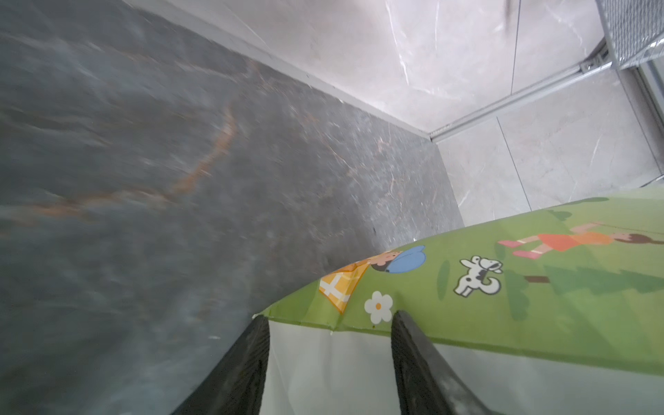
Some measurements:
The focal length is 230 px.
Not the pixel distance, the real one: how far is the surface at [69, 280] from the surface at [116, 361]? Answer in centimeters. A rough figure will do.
4 cm
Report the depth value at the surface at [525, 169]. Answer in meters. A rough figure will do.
0.70 m
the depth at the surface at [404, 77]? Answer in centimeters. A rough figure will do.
39 cm
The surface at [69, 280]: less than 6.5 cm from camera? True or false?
False
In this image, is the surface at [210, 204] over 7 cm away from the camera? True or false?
True
